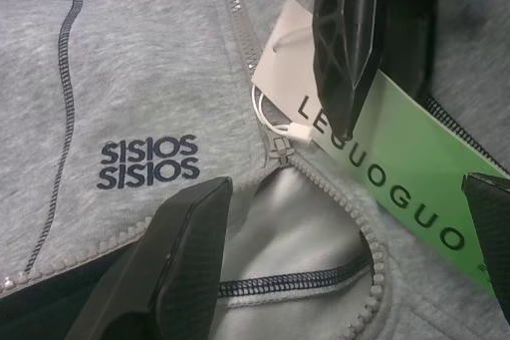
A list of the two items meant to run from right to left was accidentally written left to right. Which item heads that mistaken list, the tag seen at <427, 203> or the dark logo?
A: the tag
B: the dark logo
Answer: B
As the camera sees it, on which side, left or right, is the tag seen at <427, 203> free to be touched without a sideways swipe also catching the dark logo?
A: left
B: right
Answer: B
